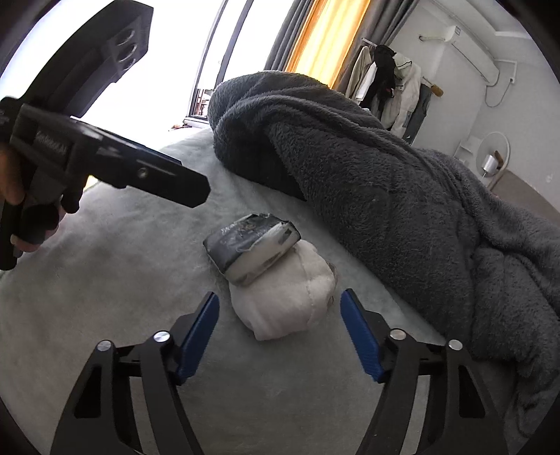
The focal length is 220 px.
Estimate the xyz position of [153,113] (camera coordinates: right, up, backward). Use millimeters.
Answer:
(-1046, 1018, -1352)

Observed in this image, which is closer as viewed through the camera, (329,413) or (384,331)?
(384,331)

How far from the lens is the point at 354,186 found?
229 millimetres

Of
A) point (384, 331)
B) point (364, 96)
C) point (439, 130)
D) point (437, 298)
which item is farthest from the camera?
point (439, 130)

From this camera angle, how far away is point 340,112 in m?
0.292

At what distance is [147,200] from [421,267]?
29.9 cm

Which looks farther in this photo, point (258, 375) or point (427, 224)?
point (427, 224)

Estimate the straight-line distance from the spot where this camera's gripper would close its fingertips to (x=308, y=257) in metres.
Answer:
0.030

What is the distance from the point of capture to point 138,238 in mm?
147

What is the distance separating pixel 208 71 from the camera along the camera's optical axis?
169.9 centimetres

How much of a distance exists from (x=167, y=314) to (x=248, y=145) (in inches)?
9.63

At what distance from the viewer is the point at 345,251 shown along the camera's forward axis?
26.0 cm

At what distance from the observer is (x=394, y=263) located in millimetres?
216

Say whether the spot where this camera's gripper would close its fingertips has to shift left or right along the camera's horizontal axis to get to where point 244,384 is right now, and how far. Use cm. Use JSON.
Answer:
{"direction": "left", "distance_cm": 2.1}

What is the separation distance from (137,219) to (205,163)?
0.578 feet

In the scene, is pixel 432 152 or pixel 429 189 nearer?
pixel 429 189

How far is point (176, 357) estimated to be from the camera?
6.1cm

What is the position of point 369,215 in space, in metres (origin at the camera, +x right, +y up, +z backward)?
(0.100, 0.023, -0.226)

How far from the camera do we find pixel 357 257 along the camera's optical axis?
0.252 meters

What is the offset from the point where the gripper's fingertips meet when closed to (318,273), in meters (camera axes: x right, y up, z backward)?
(0.023, 0.013, 0.000)

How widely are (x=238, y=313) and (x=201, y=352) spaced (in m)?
0.051

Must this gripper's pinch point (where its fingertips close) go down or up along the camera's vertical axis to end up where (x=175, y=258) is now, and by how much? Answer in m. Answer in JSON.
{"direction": "up", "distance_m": 0.019}

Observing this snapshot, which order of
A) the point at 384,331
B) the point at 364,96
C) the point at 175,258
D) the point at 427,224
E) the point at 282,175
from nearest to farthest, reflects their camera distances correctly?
the point at 384,331, the point at 175,258, the point at 427,224, the point at 282,175, the point at 364,96

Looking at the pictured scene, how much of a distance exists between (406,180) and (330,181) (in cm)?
10.1

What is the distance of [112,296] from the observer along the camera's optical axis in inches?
4.03

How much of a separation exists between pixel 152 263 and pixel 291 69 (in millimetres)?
1926

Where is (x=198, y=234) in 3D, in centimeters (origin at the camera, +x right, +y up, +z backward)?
(-7.2, 0.1, -18.3)
